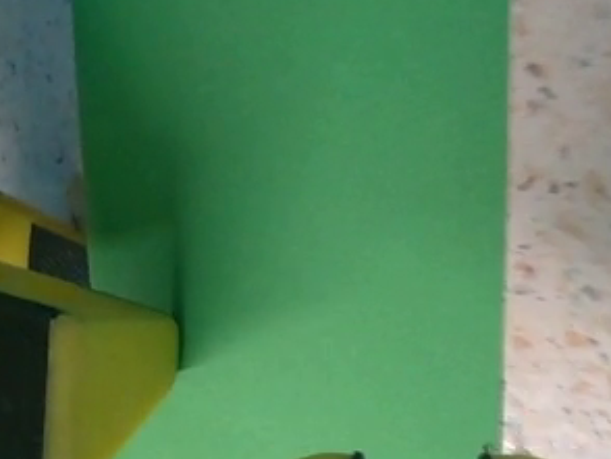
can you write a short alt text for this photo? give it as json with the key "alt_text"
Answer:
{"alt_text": "a plain green sheet on a speckled surface, with a yellow and black object at the left edge"}
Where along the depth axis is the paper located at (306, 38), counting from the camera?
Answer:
Around 14.6 cm.
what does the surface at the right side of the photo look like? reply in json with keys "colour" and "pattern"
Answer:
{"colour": "pale, off-white to pinkish", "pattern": "speckled with brown and grey flecks"}
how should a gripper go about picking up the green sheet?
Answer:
grip it gently by an edge so it doesn't crease or tear.
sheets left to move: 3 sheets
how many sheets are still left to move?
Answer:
there are 3 sheets left to move.
